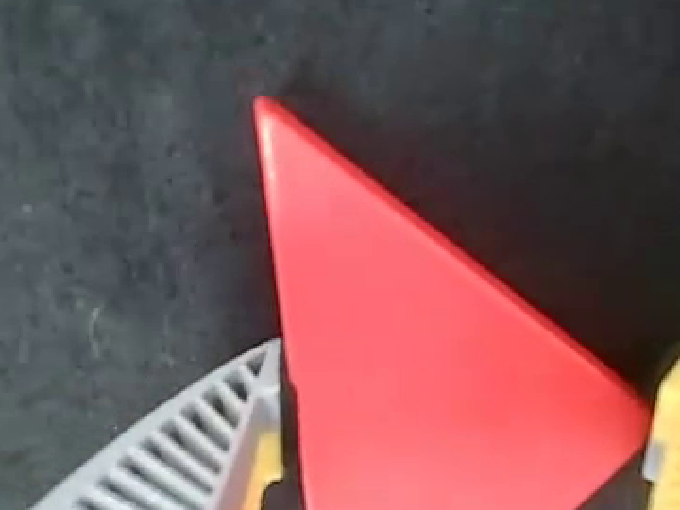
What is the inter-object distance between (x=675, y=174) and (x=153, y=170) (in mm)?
60

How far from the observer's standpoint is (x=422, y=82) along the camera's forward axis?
0.311 ft

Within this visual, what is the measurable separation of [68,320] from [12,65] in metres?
0.032

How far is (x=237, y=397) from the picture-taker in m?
0.108

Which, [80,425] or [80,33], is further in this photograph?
[80,425]

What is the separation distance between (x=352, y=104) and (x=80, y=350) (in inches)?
1.85

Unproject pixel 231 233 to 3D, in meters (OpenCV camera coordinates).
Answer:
(-0.013, -0.003, 0.103)

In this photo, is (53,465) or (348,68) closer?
(348,68)

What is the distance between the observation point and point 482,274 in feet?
0.337

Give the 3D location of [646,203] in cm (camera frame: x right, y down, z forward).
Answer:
(3.6, -0.6, 10.1)

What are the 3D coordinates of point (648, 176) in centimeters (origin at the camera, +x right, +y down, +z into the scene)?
(3.6, -0.9, 10.0)

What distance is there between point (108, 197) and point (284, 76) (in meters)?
0.026

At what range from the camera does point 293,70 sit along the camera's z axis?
9.5 centimetres

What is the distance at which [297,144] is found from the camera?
9.6 cm

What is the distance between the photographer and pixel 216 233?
103mm

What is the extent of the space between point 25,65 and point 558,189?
0.062 metres

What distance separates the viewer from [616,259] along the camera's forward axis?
104 millimetres

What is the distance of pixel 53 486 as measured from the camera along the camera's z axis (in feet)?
0.386

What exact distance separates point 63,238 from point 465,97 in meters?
0.051

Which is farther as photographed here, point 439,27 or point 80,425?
point 80,425

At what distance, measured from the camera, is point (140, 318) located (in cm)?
10.8
